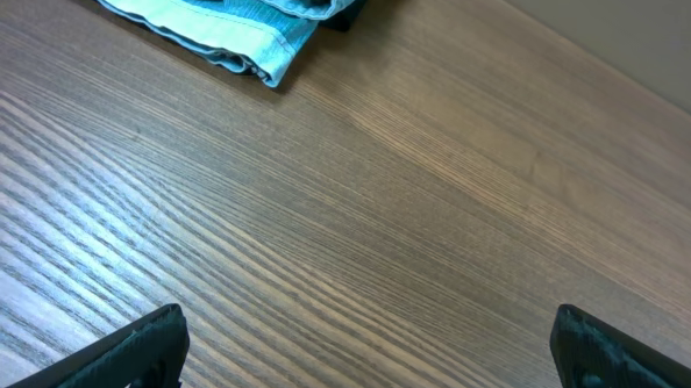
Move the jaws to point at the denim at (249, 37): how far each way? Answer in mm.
left: 84; up: 53
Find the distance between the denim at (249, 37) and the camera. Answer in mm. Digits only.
257
